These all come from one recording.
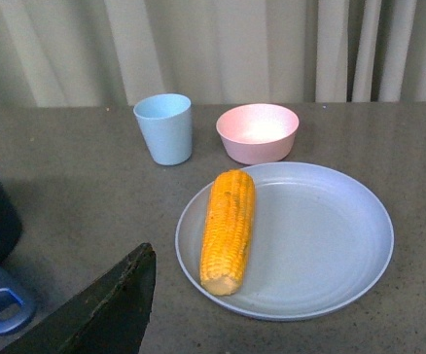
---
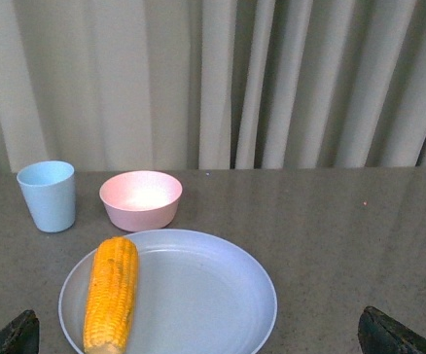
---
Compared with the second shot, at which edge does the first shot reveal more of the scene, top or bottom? Bottom.
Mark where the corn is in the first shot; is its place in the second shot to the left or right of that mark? Left.
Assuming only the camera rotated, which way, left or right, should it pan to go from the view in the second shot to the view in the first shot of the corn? Left.
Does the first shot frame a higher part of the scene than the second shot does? No.
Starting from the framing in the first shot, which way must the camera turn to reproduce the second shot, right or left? Right.
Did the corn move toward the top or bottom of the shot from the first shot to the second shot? Bottom.
